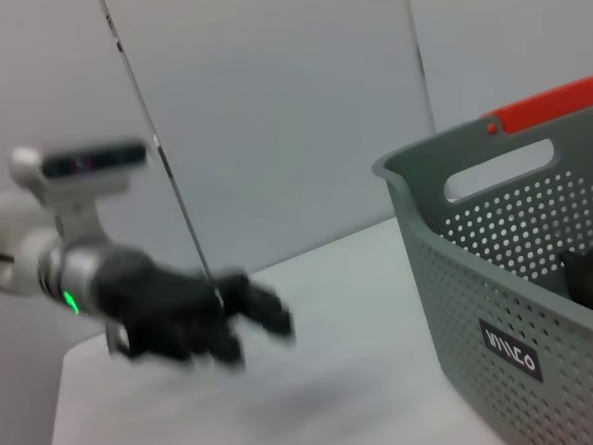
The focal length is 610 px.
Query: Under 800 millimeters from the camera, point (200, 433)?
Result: Yes
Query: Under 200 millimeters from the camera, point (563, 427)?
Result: No
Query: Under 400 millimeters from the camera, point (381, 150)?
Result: No
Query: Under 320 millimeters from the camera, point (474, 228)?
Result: No
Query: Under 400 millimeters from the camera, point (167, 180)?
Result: No
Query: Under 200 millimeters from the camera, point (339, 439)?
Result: No
